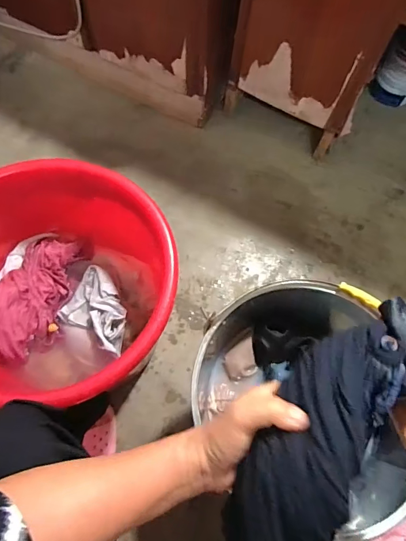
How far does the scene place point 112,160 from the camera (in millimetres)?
1006

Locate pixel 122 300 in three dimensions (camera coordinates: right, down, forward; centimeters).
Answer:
(-14.6, 5.4, 68.5)

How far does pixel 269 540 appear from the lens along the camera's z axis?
27.7 centimetres

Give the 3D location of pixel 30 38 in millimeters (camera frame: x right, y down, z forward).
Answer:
(-519, -695, 1134)

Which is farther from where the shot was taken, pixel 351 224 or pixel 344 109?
pixel 351 224

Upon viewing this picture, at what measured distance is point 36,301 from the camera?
633mm

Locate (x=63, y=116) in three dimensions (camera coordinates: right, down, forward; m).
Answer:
(-0.387, -0.427, 1.045)

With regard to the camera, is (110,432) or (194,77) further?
(194,77)

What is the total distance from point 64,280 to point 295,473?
0.507 metres

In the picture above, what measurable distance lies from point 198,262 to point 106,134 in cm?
44.9

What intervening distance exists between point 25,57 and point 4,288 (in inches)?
33.98

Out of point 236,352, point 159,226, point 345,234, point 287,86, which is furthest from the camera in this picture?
point 345,234

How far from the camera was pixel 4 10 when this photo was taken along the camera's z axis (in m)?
1.017

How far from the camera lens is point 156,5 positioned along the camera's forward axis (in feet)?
2.540

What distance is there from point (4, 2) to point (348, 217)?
1.062 metres

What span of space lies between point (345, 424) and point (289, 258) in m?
0.644

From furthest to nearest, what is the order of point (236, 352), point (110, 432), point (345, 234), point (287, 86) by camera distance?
point (345, 234)
point (287, 86)
point (110, 432)
point (236, 352)

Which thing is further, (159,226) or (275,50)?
(275,50)

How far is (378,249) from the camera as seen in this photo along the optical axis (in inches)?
36.09

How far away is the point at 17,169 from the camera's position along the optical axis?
0.564 meters

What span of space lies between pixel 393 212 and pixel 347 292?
50.6 cm

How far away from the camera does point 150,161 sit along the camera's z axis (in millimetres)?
979

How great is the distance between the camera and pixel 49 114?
104.8 centimetres
